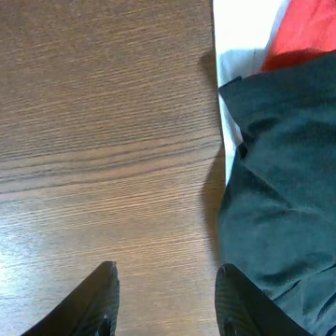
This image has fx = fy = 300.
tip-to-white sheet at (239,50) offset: 2 inches right, 2 inches up and 6 inches forward
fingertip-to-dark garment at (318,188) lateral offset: 4 inches right
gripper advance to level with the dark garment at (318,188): 4 inches
